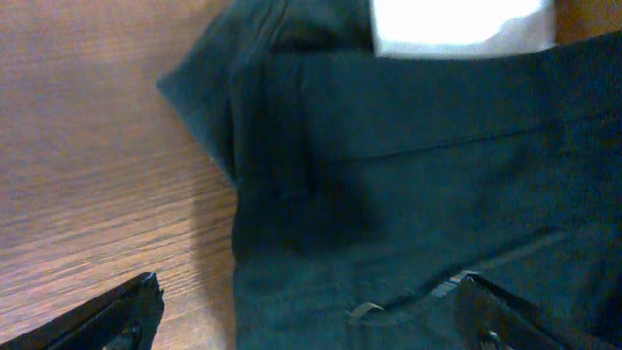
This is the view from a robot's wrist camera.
From the viewpoint of this photo, the black garment at pixel (x=426, y=169) is 173 millimetres away.
The left/right displacement of the black garment at pixel (x=426, y=169) relative to the tool tip is 64 millimetres to the right.
